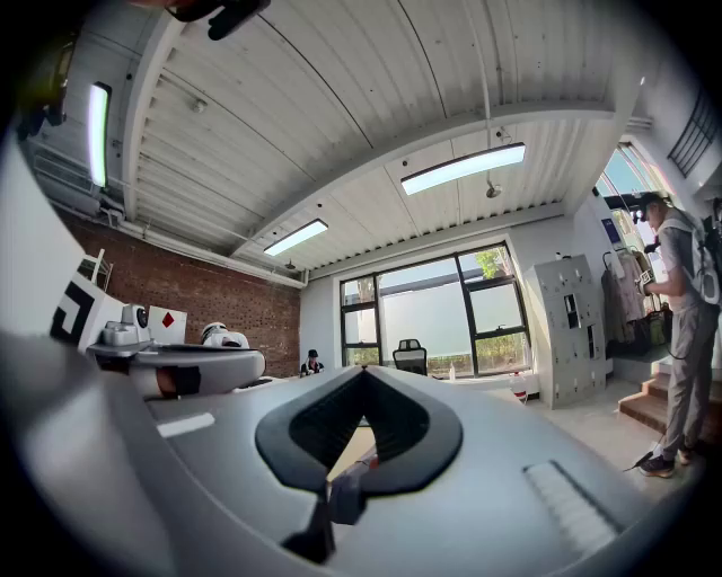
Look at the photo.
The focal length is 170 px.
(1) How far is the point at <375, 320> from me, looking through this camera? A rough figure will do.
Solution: around 332 centimeters
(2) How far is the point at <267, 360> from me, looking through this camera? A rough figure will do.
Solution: around 307 centimeters
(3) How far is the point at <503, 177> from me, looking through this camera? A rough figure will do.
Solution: around 154 centimeters
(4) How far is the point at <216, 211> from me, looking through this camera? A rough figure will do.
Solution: around 175 centimeters
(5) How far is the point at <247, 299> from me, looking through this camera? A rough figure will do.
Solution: around 299 centimeters
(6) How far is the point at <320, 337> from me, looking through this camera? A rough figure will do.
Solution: around 358 centimeters
